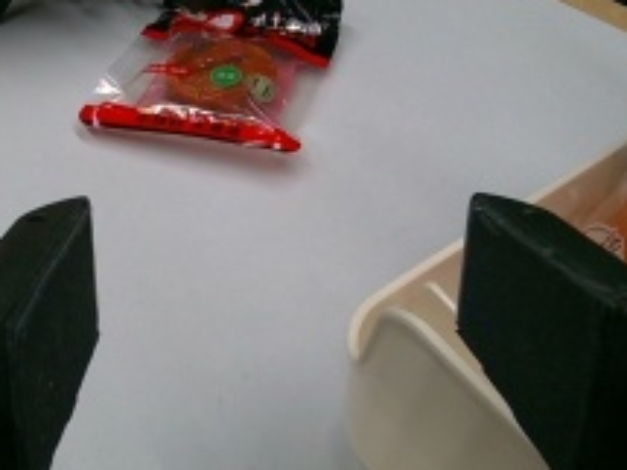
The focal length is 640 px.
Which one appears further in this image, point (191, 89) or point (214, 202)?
point (191, 89)

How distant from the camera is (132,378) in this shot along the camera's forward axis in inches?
9.01

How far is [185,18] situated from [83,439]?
0.265 metres

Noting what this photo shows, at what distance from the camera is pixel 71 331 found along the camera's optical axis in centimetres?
8.4

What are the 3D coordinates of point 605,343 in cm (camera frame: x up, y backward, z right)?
(-1.1, -7.4, 3.1)

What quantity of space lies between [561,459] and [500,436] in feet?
0.204

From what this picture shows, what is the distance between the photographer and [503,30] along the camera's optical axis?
0.429m

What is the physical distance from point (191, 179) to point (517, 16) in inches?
10.73

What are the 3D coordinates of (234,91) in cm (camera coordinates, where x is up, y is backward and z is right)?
(7.5, -32.5, -4.1)

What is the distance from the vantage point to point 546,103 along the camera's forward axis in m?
0.376

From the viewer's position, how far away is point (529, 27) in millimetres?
433

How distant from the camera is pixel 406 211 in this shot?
0.995 ft

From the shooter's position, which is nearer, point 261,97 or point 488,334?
point 488,334

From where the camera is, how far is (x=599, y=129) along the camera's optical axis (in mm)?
363

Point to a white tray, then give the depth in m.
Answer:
[456, 427], 0.152 m

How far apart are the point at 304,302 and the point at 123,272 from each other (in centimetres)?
7.6

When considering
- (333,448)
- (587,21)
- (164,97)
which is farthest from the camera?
(587,21)

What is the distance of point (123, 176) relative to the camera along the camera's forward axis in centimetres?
29.9
